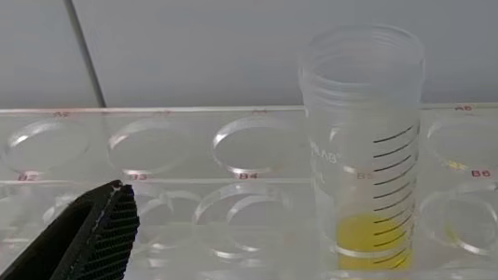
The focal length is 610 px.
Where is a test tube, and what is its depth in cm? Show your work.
Location: (360, 61)
Edge pixels: (313, 181), (415, 181)
Span in the image = 415 − 313 = 102 px
Physical span ≈ 2.6 cm
Distance = focal length × physical span / span in the image = 610 × 2.6 / 102 = 15.5 cm
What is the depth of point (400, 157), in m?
0.15
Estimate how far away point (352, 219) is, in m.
0.16
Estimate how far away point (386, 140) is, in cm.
14.4
